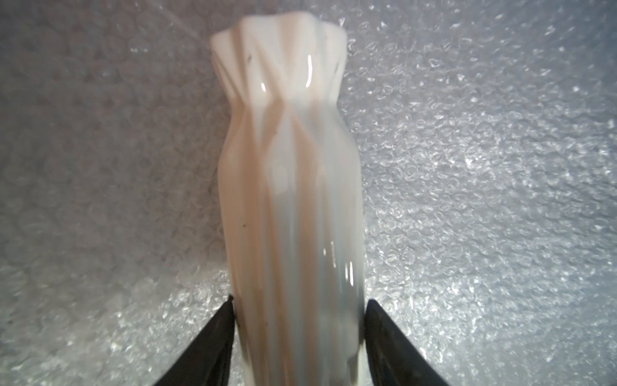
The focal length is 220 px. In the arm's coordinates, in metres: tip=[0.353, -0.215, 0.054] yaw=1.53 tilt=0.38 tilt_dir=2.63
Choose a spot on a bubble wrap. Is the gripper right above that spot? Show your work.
Bubble wrap: at (467, 200)
Spot straight below the gripper: (304, 312)
Error right in the image: about 0.114 m
Error up in the image: about 0.037 m
Image right, in the arm's axes = (cos(yaw), sin(yaw)) = (cos(1.53), sin(1.53)) = (0.041, 0.999)
Image up, in the arm's axes = (-sin(yaw), cos(yaw)) = (-0.999, 0.041)
Move = error right * image right + error up * image up = 0.114 * (0.041, 0.999) + 0.037 * (-0.999, 0.041) = (-0.032, 0.115) m
New position = tip + move = (0.353, -0.215) + (-0.032, 0.115) = (0.321, -0.100) m
Length of the move = sqrt((-0.032)^2 + 0.115^2) = 0.119 m
Lined up (within 0.02 m)? 0.119 >= 0.02, so no
